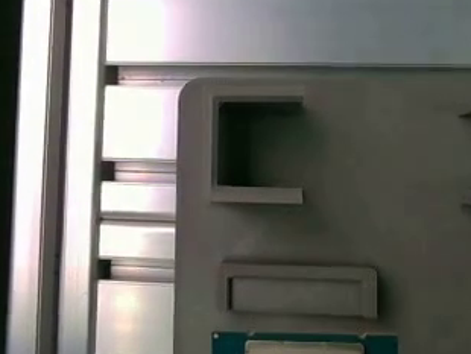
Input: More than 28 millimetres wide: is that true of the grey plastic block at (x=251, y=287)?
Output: no
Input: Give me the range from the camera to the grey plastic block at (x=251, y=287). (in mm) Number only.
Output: 220
